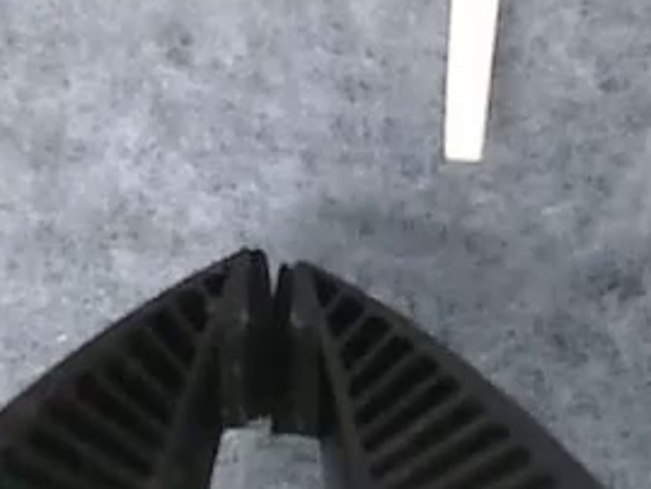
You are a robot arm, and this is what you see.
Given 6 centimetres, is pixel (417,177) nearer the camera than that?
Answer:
Nope.
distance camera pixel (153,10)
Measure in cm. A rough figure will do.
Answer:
14 centimetres.
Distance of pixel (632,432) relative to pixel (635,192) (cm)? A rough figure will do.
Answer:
Approximately 3 centimetres.
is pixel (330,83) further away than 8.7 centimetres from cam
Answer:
Yep.
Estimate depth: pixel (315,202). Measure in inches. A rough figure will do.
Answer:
It's about 5 inches away.
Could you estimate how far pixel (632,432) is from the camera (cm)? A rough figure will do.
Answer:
The camera is 14 centimetres from pixel (632,432).
